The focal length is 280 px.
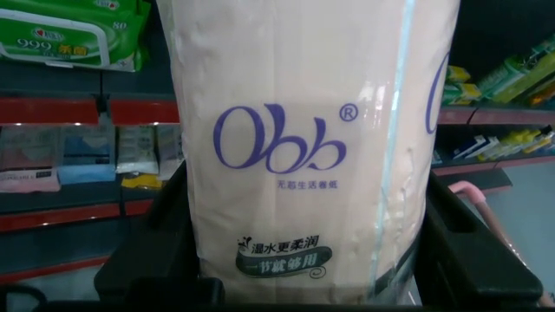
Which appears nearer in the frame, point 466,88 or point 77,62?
point 77,62

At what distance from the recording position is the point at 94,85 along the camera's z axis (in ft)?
1.320

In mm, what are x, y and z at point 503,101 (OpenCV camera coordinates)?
(685, -163, 834)

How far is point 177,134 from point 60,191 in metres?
0.309

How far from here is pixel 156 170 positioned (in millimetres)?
767

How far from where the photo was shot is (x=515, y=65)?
0.687m

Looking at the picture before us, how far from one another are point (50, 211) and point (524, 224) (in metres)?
2.694

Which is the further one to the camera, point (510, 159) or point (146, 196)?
point (510, 159)

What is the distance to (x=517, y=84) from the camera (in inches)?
30.39

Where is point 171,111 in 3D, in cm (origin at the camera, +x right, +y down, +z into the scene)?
(-15.6, -6.9, 43.6)

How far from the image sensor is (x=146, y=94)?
42.0 centimetres

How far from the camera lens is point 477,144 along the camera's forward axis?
3.874ft

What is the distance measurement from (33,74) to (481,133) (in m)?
1.489

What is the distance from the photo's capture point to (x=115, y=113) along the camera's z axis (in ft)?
1.345

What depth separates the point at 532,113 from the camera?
2.929 feet

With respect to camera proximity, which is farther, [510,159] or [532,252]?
[532,252]

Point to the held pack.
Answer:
(313,103)

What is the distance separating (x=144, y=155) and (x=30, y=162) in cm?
24.3
